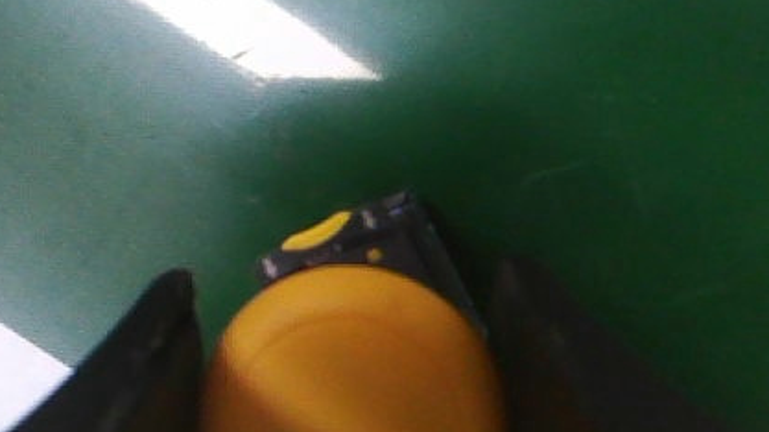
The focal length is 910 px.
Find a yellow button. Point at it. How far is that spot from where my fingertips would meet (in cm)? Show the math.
Where the fingertips would meet: pixel (361, 338), depth ≈ 11.7 cm
Yellow button: pixel (353, 416), depth ≈ 9.7 cm
Ahead = object depth - fingertip depth = 9.7 - 11.7 = -2.0 cm
Right of the fingertips ≈ -0.1 cm
Down from the fingertips ≈ 0.3 cm
Straight-line distance = sqrt(ahead^2 + right^2 + down^2) = sqrt((-2.0)^2 + (-0.1)^2 + 0.3^2) = 2.0 cm
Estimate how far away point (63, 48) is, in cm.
18.9
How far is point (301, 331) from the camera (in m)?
0.10
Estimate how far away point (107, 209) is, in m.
0.19
